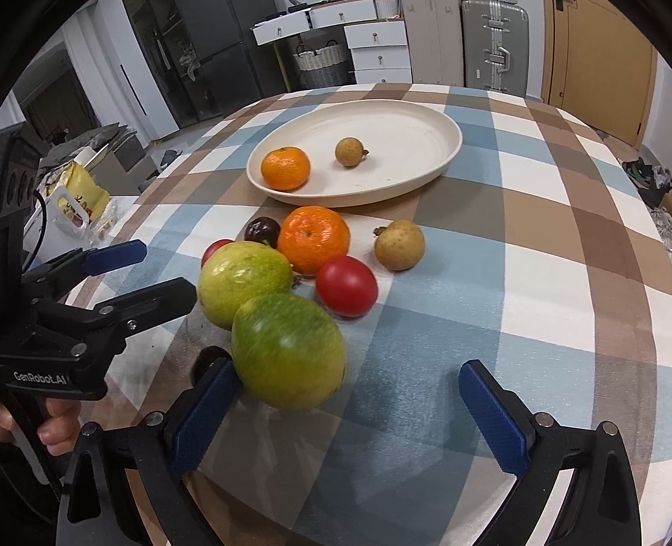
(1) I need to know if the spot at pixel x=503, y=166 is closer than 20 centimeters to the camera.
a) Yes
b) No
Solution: b
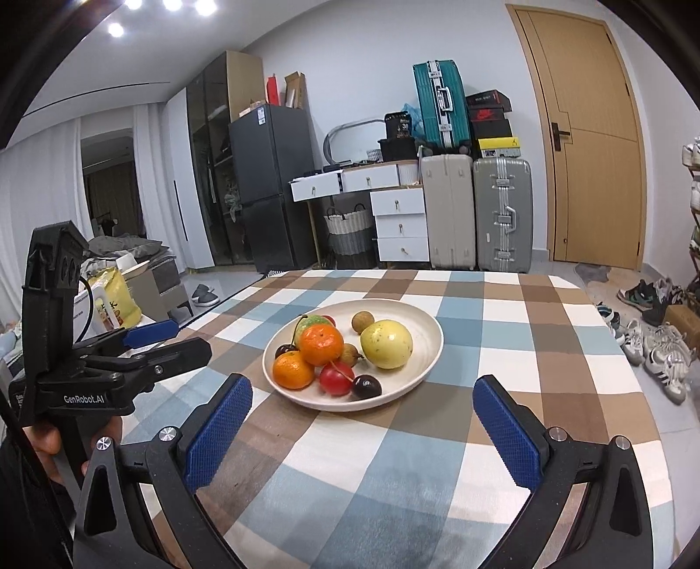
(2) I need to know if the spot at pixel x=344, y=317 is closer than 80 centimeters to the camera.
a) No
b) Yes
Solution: b
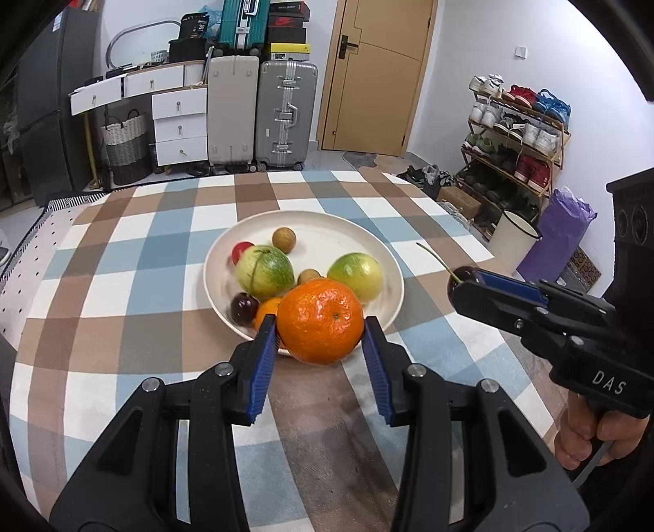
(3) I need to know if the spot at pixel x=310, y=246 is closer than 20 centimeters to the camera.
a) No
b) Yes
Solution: a
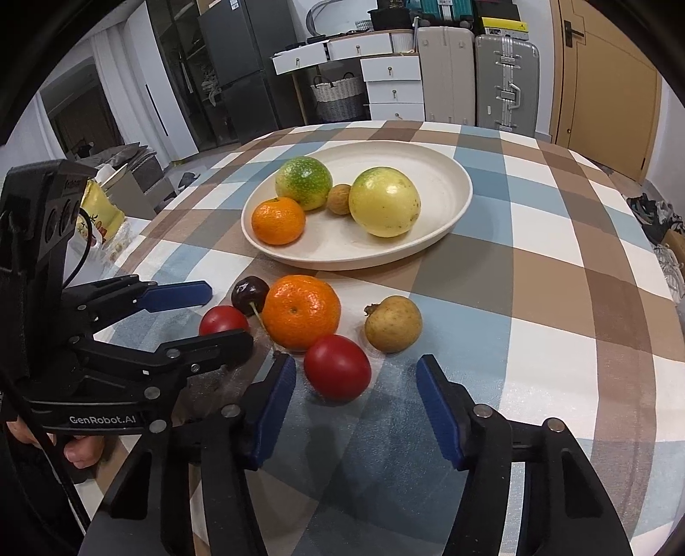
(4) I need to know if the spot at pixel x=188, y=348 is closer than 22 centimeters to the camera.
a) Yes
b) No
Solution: a
